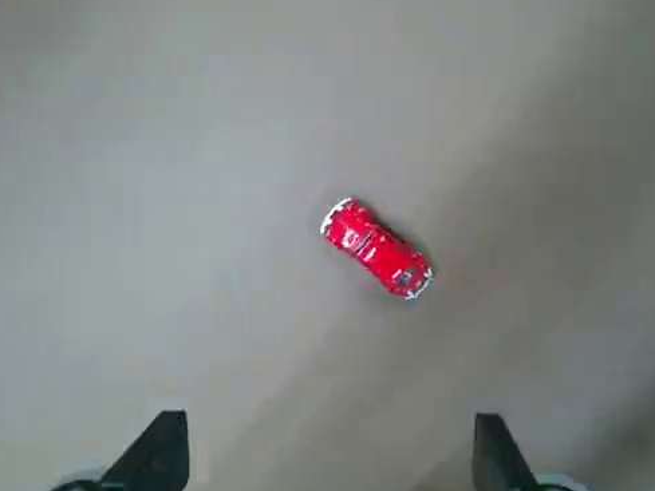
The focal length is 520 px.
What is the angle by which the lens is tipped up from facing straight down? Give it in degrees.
about 9 degrees

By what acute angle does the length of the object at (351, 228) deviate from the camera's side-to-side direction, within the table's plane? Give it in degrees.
about 38 degrees

